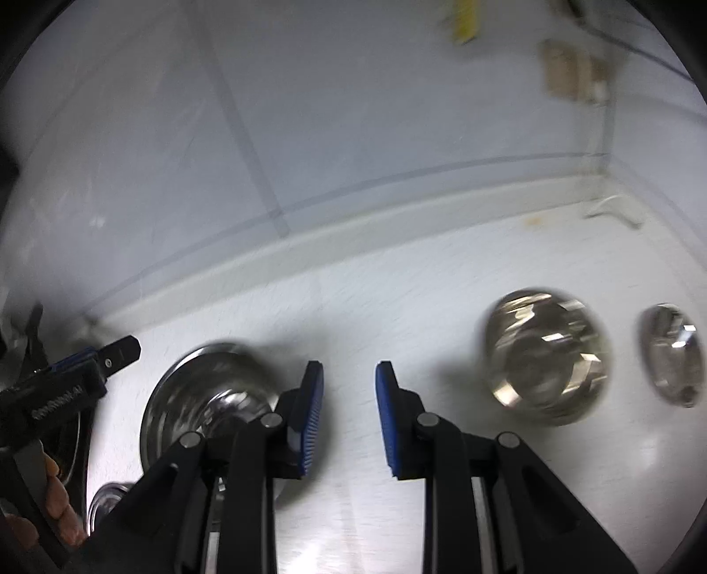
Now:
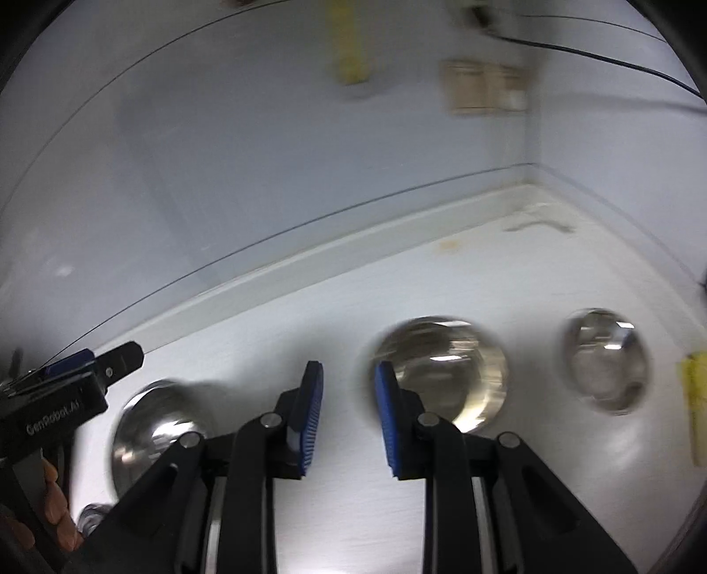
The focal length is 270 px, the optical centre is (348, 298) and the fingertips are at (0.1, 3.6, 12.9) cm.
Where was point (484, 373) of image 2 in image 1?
[585, 355]
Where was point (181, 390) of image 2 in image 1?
[245, 353]
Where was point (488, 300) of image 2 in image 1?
[579, 283]
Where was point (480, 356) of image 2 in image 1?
[583, 337]
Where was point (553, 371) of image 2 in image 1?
[632, 359]
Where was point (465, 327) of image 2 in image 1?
[576, 307]
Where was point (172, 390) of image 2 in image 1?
[229, 354]
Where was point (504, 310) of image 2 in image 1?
[593, 294]
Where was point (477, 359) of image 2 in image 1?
[580, 340]
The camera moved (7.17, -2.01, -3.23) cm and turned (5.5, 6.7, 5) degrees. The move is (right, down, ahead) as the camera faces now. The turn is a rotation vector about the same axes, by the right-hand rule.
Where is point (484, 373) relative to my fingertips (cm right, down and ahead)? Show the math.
In image 1: (585, 355)
Lens distortion: too large to triangulate
Depth by eye ≈ 24.0 cm
Right of the camera ≈ 13.7 cm
Down from the camera ≈ 7.5 cm
Offset = (right, down, depth) − fingertips = (13.7, 7.5, 24.0) − (0.1, 3.6, 12.9) = (13.6, 3.9, 11.1) cm
Between the fingers? no
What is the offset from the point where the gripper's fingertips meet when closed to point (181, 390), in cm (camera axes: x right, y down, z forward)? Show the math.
In image 1: (245, 353)
Lens distortion: too large to triangulate
Depth by eye ≈ 25.5 cm
Right of the camera ≈ -19.2 cm
Down from the camera ≈ 10.7 cm
Offset = (right, down, depth) − fingertips = (-19.2, 10.7, 25.5) − (0.1, 3.6, 12.9) = (-19.3, 7.1, 12.6) cm
Between the fingers? no
